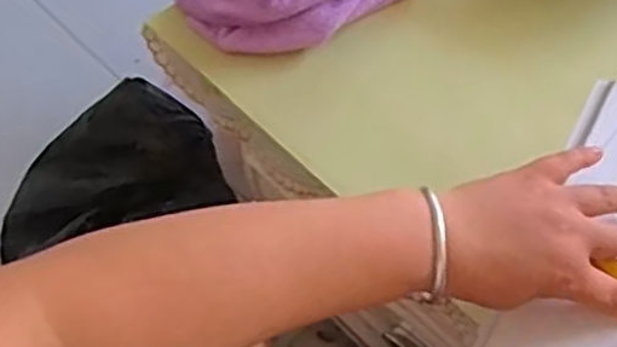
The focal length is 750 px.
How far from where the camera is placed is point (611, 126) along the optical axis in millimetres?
528

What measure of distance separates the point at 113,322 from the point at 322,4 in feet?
1.039

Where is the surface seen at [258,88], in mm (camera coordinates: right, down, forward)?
(-39, -68, 593)

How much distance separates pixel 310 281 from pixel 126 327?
95mm

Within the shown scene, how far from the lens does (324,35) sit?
1.926 ft

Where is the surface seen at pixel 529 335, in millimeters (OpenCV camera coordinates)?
(136, 99, 463)

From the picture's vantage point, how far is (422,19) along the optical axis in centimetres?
60.4

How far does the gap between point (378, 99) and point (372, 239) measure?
7.21 inches

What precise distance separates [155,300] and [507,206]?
20.4cm

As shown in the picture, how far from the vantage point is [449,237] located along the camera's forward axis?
0.421 m

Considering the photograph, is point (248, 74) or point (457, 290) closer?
point (457, 290)

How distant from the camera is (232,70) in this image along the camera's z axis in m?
0.609

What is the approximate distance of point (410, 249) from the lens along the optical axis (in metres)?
0.416

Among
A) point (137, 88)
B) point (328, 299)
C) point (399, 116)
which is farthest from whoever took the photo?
point (137, 88)

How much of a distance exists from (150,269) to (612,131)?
0.341m

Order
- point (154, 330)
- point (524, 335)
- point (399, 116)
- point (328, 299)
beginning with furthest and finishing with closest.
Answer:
point (399, 116) > point (524, 335) > point (328, 299) > point (154, 330)

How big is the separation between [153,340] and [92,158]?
0.585 meters

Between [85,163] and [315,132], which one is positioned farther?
[85,163]

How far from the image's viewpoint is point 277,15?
0.580 m

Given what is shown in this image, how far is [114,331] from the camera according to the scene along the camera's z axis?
355 mm

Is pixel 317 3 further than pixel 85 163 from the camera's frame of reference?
No

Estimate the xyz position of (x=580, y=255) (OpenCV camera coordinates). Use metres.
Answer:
(0.155, 0.047, 0.424)

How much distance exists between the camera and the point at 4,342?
0.326m
